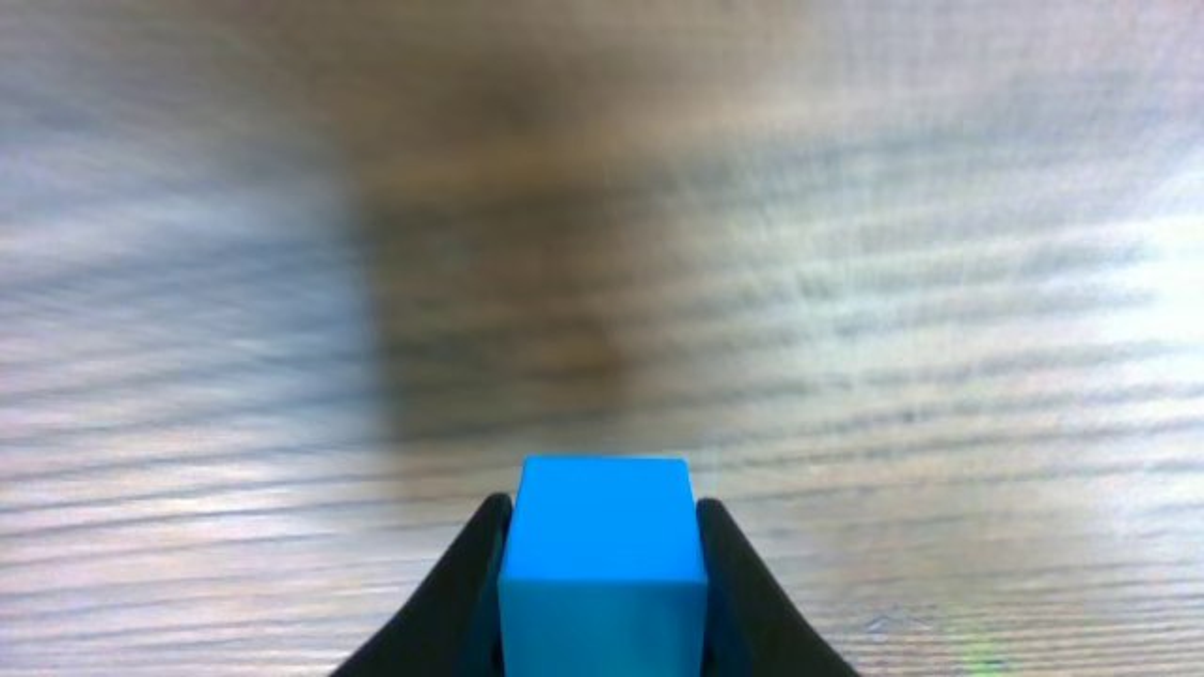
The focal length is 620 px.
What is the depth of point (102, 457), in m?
0.12
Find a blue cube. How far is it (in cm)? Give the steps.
Position in the image: (604, 572)
Edges: (503, 566), (702, 566)
Size in pixels = 702 − 503 = 199 px
Real size ≈ 2.5 cm
Distance from the camera = focal length × real size / size in pixels = 620 × 2.5 / 199 = 7.8 cm
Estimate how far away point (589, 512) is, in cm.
8.6
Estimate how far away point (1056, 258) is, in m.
0.11
